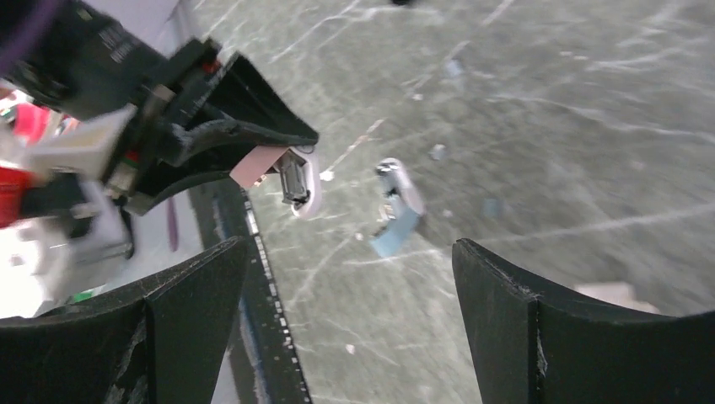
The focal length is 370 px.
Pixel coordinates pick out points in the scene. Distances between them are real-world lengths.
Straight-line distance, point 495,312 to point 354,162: 286 mm.
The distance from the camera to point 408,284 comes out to 318 mm.
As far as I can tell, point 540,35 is 273 mm from the camera.
